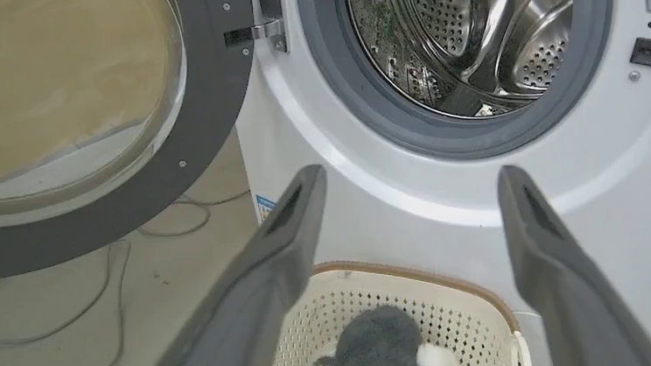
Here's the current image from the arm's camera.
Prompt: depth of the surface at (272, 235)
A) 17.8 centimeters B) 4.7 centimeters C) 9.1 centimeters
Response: C

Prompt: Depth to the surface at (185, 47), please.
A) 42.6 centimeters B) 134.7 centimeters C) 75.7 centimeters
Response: A

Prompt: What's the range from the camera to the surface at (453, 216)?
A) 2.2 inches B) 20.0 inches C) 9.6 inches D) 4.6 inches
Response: B

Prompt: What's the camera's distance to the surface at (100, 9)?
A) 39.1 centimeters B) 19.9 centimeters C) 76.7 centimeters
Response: A

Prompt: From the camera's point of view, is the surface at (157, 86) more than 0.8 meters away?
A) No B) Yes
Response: A

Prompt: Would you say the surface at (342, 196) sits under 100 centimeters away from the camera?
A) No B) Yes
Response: B

